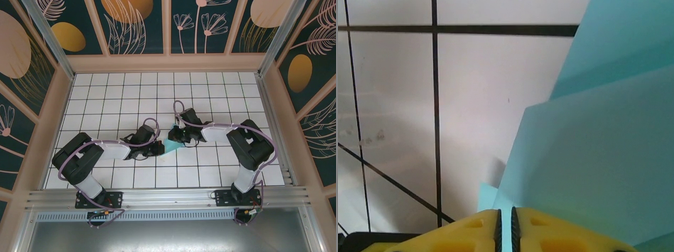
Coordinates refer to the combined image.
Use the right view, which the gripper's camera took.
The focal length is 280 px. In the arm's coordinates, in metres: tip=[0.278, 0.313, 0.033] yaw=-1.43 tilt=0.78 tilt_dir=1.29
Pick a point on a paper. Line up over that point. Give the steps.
Paper: at (629, 145)
Where the gripper would land: (535, 205)
Error right in the image ≈ 0.032 m
Error up in the image ≈ 0.028 m
Image right, in the arm's axes = (cos(yaw), sin(yaw)) = (cos(-1.43), sin(-1.43)) = (0.140, -0.990)
Image up, in the arm's axes = (-sin(yaw), cos(yaw)) = (0.990, 0.140)
Move = error right · image right + error up · image up = 0.032 · (0.140, -0.990) + 0.028 · (0.990, 0.140) = (0.032, -0.028) m
New position = tip + move = (0.278, 0.313) + (0.032, -0.028) = (0.310, 0.285) m
Distance to move = √(0.032² + (-0.028)²) = 0.043 m
Lined up before the move (within 0.02 m)? 0.043 ≥ 0.02, so no
